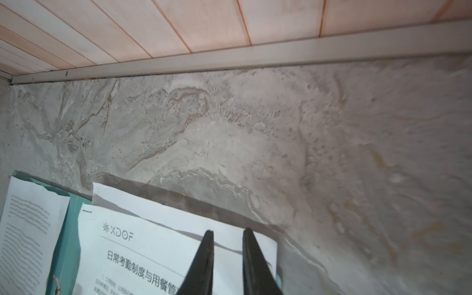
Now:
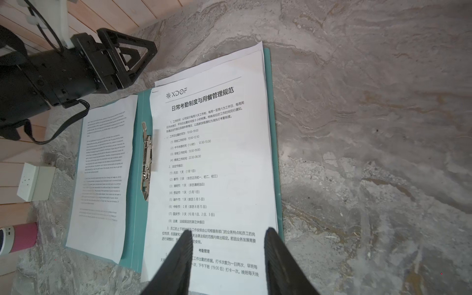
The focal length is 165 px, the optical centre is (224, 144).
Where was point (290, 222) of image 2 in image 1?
out of view
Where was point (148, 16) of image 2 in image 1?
[105, 57]
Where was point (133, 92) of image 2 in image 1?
[65, 180]
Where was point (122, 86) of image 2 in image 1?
moved
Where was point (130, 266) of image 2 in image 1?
out of view
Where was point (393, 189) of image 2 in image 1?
out of view
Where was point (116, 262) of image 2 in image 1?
out of view
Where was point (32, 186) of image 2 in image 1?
out of view
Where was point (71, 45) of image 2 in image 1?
moved
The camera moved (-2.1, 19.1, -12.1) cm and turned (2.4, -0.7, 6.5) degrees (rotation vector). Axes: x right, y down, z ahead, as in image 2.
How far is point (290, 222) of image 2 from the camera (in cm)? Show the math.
Same point in image 1: out of view, so can't triangulate
Depth: about 18.9 cm
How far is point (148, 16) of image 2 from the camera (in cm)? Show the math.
Same point in image 1: (105, 57)
Lens distortion: small, but non-square pixels can throw off triangulation
Depth: about 39.5 cm
